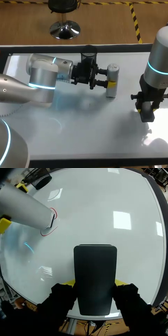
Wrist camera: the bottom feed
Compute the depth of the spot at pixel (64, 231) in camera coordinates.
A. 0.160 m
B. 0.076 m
A

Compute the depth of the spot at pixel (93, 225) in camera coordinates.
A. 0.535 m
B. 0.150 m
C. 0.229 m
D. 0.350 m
B

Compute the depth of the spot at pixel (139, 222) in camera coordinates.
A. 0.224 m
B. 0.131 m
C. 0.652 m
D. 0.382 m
B

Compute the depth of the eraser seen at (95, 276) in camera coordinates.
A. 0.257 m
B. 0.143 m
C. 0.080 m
C

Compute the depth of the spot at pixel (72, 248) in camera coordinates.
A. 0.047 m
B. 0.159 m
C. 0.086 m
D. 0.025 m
B

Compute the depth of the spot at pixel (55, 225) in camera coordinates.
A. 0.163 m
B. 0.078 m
A

